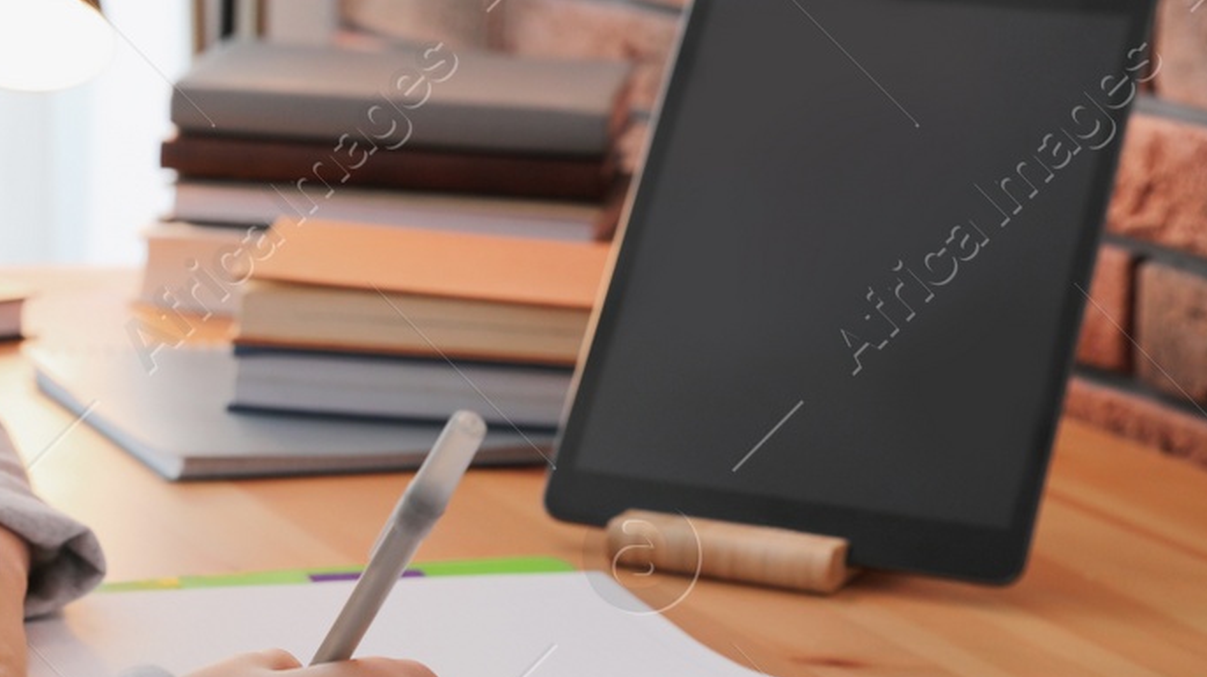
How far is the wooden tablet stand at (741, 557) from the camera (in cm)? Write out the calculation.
Edge pixels: (606, 534), (848, 569)
True size ≈ 11.0 cm
Size in pixels = √((848 − 606)² + (569 − 534)²) = 245 px
Focal length ≈ 2320 px
Depth = focal length × true size / size in pixels = 2320 × 11.0 / 245 = 104.2 cm
